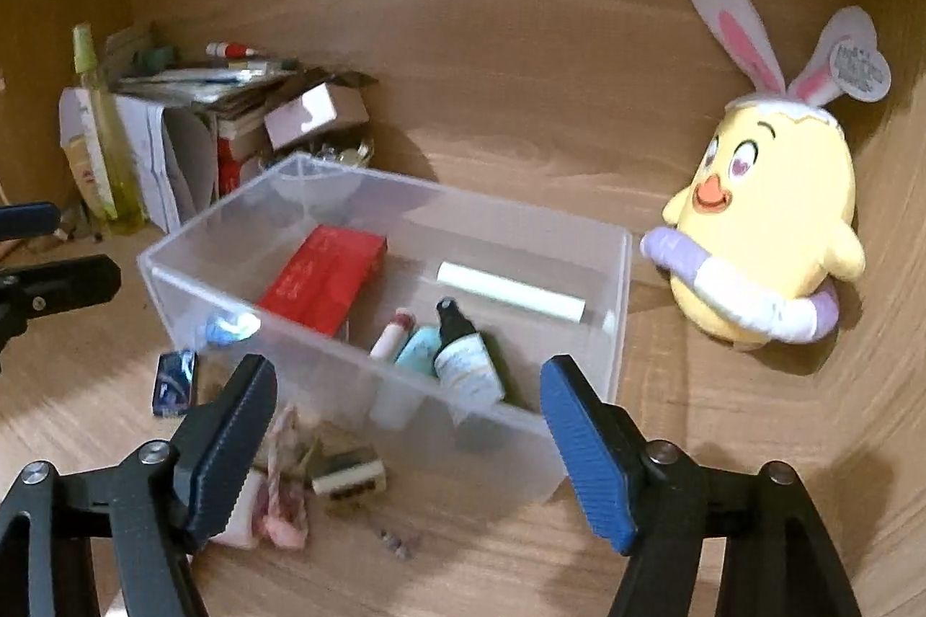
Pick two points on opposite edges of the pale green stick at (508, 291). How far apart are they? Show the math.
Physical size ≈ 10.9 cm
Edges: (438, 272), (583, 313)
Size in pixels = √((583 − 438)² + (313 − 272)²) = 151 px
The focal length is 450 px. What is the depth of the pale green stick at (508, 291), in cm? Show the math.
Distance from the camera = focal length × physical size / size in pixels = 450 × 10.9 / 151 = 32.5 cm
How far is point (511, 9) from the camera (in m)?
0.330
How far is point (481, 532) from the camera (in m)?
0.180
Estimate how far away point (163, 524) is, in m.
0.053
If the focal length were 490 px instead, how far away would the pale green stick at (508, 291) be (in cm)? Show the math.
Distance from the camera = focal length × physical size / size in pixels = 490 × 10.9 / 151 = 35.4 cm
